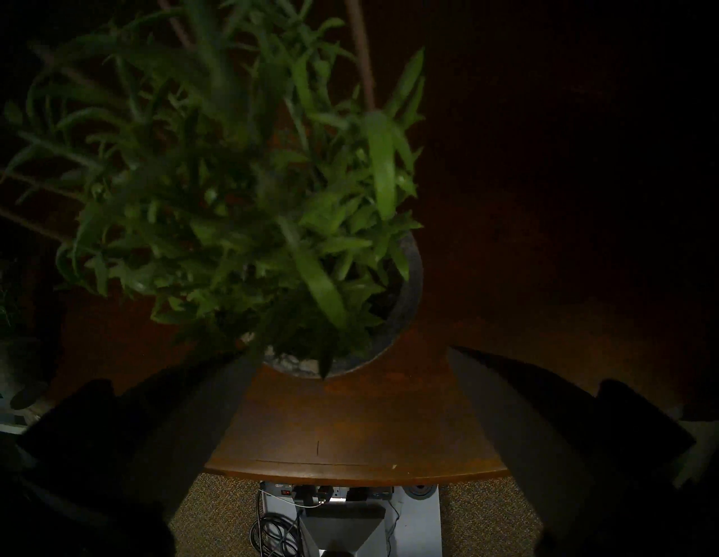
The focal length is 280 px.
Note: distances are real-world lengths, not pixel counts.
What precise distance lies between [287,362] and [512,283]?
0.146 metres

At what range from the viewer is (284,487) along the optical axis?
72.5 cm

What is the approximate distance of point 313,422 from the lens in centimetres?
17.1

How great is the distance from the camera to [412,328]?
176 mm

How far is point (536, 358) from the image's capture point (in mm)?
155

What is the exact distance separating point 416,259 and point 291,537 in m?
1.002

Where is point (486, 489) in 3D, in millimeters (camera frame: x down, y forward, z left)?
(653, 723, -401)

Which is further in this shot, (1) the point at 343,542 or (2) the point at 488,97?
(1) the point at 343,542

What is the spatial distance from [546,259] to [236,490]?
1.180 metres

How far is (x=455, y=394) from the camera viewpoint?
15.9cm

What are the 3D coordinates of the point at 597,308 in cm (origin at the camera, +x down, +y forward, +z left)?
(2.0, 15.4, -15.7)

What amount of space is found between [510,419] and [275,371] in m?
0.151

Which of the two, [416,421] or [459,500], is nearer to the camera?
[416,421]

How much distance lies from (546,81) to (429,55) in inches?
4.51

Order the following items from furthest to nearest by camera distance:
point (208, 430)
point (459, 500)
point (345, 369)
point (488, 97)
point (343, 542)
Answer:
1. point (459, 500)
2. point (343, 542)
3. point (488, 97)
4. point (345, 369)
5. point (208, 430)

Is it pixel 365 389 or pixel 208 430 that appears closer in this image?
pixel 208 430

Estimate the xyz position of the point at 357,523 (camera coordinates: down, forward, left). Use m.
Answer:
(0.661, 0.635, -0.008)

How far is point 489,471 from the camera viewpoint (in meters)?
0.143

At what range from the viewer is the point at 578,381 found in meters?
0.145

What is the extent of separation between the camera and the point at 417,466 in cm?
15.2

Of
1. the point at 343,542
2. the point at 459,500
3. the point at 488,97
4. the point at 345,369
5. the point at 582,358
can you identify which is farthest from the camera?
the point at 459,500

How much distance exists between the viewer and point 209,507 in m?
0.853

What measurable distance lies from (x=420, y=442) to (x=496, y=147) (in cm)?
21.9
